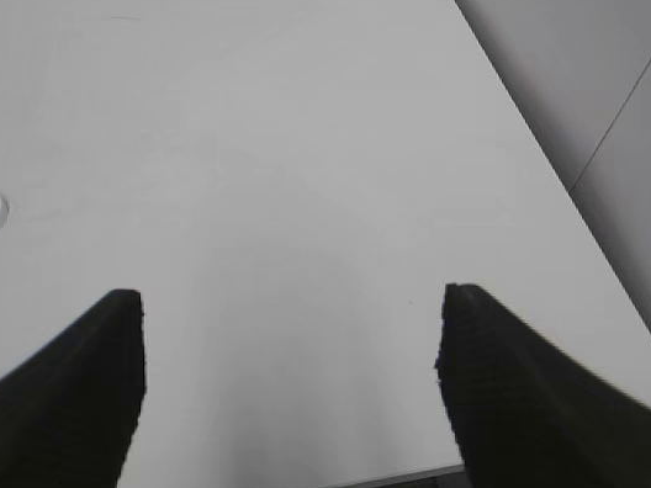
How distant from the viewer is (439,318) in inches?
15.44

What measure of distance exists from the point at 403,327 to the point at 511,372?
0.299m

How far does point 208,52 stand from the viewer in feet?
1.725

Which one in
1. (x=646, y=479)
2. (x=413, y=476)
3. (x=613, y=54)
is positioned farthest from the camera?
(x=613, y=54)

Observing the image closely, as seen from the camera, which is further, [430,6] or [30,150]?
[430,6]

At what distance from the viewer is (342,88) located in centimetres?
51.1

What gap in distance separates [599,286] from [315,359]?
0.649 feet

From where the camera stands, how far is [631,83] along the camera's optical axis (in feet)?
1.326

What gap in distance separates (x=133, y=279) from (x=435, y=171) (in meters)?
0.234

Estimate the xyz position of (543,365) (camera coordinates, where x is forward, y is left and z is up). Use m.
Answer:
(0.090, -0.031, -0.017)

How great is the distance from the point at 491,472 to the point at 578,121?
41.9 cm

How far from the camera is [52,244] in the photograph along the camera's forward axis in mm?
402

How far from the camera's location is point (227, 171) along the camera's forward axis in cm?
44.9

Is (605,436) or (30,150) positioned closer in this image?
(605,436)

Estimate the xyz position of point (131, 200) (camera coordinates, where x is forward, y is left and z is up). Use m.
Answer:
(0.427, 0.139, 0.031)

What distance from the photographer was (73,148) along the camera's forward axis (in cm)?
45.2

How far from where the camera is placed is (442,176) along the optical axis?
1.513 feet

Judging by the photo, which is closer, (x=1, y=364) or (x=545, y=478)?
(x=545, y=478)

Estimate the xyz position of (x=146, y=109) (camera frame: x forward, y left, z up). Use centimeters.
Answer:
(48.1, 14.6, 10.9)

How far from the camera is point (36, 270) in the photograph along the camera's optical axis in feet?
1.279

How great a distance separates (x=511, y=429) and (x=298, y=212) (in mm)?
346

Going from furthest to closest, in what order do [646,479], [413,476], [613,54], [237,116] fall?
[237,116] > [613,54] > [413,476] > [646,479]

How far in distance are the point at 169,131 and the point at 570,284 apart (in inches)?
12.30
